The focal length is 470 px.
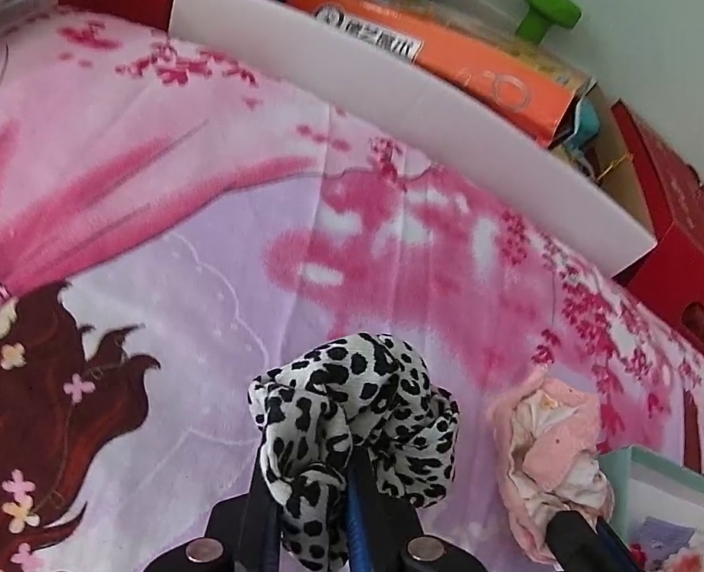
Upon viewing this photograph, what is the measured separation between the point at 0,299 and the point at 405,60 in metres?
0.291

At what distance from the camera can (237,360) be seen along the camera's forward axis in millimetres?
174

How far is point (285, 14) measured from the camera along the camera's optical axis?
0.272 metres

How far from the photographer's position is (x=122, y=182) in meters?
0.193

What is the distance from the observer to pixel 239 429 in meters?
0.161

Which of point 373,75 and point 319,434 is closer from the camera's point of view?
point 319,434

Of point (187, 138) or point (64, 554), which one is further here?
point (187, 138)

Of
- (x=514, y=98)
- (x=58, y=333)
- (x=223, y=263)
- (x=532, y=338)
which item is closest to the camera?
(x=58, y=333)

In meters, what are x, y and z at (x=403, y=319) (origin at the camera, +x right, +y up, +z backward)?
(0.024, -0.015, -0.219)

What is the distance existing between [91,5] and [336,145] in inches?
9.24

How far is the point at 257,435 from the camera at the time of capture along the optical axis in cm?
16.2

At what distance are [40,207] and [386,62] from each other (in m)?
0.224

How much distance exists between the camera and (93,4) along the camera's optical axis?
0.277 metres

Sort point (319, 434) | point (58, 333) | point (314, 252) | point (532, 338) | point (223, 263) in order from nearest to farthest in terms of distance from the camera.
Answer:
point (319, 434), point (58, 333), point (223, 263), point (314, 252), point (532, 338)

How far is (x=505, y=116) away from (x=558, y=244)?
0.101 metres

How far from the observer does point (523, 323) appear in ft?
0.842

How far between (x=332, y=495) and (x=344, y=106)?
275 millimetres

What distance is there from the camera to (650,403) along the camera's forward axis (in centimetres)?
28.2

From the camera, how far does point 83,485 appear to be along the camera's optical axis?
0.416ft

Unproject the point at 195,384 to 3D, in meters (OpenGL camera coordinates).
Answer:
(-0.057, -0.036, -0.162)

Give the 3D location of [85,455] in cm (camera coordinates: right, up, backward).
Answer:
(-8.9, -5.6, -13.2)

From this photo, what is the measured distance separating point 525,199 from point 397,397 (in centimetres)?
25.7

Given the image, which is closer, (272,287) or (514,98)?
(272,287)
